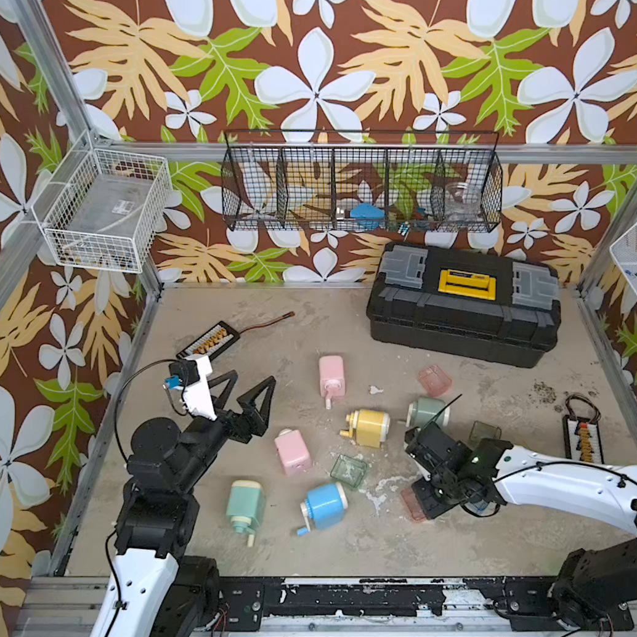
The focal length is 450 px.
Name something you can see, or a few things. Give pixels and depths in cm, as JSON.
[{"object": "black plastic toolbox", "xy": [487, 305], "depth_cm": 95.4}, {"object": "black wire basket", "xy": [393, 182], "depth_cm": 99.2}, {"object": "clear pink tray", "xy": [435, 382], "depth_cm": 103.5}]
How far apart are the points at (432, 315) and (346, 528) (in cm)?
46.0
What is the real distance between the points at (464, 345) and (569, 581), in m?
0.480
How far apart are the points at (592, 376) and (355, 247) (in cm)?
65.1
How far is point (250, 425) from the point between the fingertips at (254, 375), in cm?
9.3
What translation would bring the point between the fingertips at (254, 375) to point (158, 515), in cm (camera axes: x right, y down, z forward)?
-8.4, 15.5, -16.7
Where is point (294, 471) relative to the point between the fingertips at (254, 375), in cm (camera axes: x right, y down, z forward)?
4.7, 19.8, 14.3
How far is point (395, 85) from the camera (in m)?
0.862
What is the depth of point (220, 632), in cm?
73.1
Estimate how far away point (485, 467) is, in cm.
61.3
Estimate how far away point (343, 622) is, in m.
0.746
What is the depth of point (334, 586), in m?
0.783
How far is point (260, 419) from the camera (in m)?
0.654
